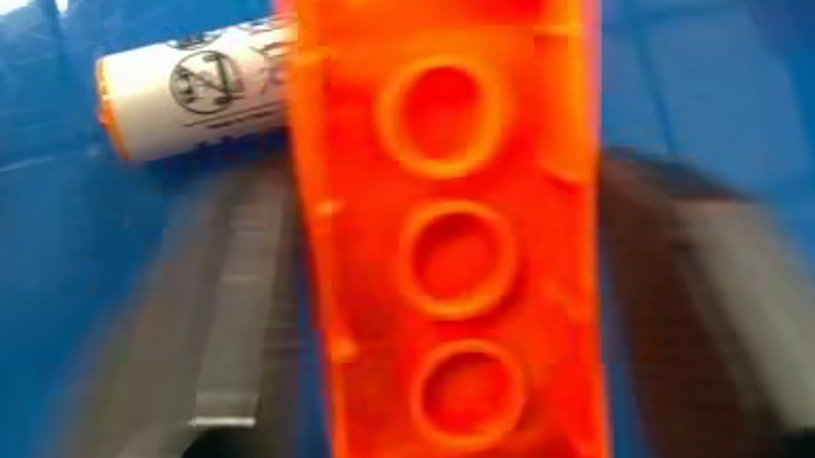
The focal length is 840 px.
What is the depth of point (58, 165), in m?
0.131
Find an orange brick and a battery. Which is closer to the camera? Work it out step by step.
Orange brick: at (442, 83), depth ≈ 9.3 cm
Battery: at (188, 93), depth ≈ 11.8 cm
Comparison: 9.3 < 11.8
Answer: orange brick
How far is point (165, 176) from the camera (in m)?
0.132
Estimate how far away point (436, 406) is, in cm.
9.5
